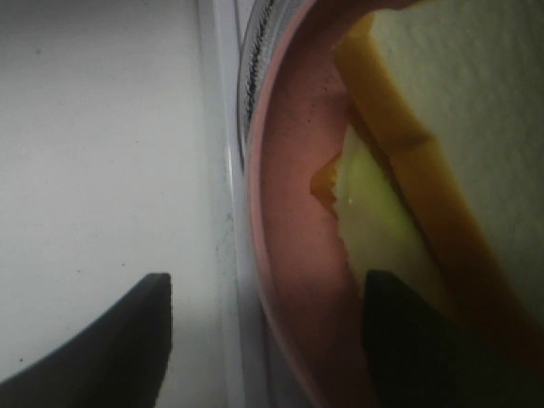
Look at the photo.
Query: I'd like the distance from the camera to the surface at <118, 81>. Answer in millimetres. Use a full sentence.
Result: The z-distance from the camera to the surface at <118, 81> is 203 mm.
Query: Looking at this photo, what's the depth of the plate at <296, 211>, in millimetres? Use a full sentence.
Result: The distance between the lens and the plate at <296, 211> is 159 mm.
Query: Which is the more faraway one, the sandwich at <474, 88> or the surface at <41, 7>? Use a full sentence.
Result: Between the sandwich at <474, 88> and the surface at <41, 7>, the more distant from the lens is the surface at <41, 7>.
Query: Let me know the depth of the surface at <378, 21>. Answer in millimetres. Use a full sentence.
Result: By my estimate, the surface at <378, 21> is 129 mm from the camera.
